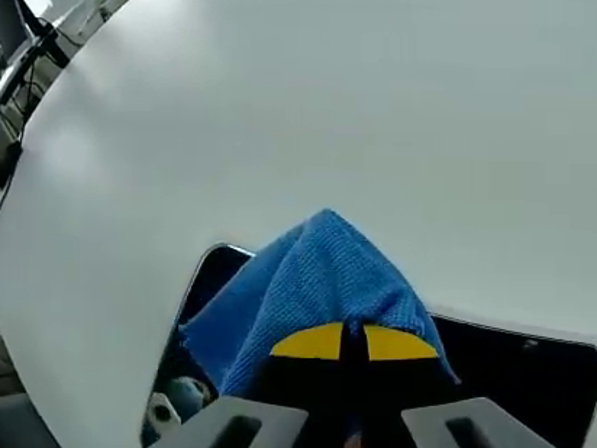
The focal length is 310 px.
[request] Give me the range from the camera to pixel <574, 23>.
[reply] 6 inches.
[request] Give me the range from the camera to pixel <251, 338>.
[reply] 5 inches.
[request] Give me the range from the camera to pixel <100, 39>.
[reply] 18 inches.
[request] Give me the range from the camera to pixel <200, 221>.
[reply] 7 inches.
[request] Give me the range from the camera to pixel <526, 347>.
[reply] 4 inches.
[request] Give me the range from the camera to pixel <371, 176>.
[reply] 6 inches.
